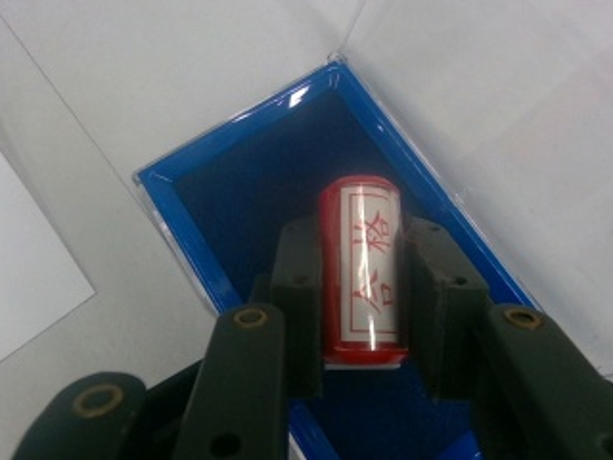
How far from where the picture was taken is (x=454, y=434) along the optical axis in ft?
0.389

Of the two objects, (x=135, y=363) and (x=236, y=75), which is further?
(x=236, y=75)

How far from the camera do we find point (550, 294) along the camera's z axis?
14.3 centimetres

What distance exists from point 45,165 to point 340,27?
129 mm

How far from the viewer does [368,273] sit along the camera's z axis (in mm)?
88

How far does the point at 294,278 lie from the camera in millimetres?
78

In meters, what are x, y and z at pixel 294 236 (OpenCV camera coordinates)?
(-0.003, 0.002, 0.096)

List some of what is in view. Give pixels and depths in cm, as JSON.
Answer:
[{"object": "red cylindrical stamp", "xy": [363, 269], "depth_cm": 8.8}, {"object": "open blue case", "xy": [167, 225], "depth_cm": 13.6}]

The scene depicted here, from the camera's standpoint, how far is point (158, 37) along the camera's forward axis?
17.5 centimetres

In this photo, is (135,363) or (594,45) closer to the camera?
(135,363)

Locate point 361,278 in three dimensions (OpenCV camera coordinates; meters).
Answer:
(0.012, 0.010, 0.087)

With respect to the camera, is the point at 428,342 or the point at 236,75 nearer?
the point at 428,342

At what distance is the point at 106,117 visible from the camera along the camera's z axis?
6.50 inches

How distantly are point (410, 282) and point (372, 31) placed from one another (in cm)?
12.8

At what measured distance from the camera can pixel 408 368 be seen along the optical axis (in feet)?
0.404

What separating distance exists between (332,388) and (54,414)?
8.1cm

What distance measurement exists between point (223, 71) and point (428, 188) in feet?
0.313

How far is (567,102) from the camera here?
16.1 cm
